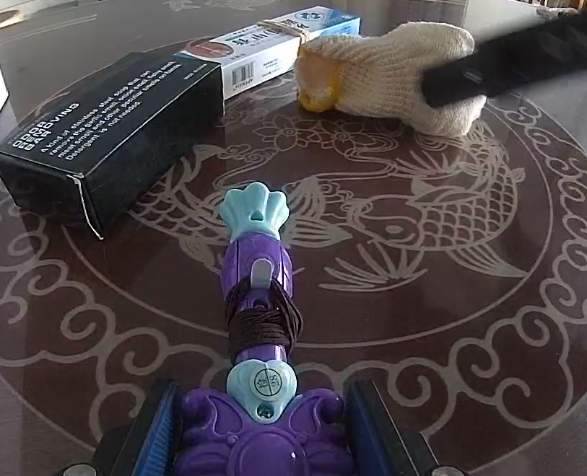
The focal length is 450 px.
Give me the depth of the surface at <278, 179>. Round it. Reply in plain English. 7 inches.
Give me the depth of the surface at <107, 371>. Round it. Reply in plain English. 5 inches.
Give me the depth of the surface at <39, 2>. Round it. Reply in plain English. 81 inches.
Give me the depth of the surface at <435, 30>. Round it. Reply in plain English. 7 inches.
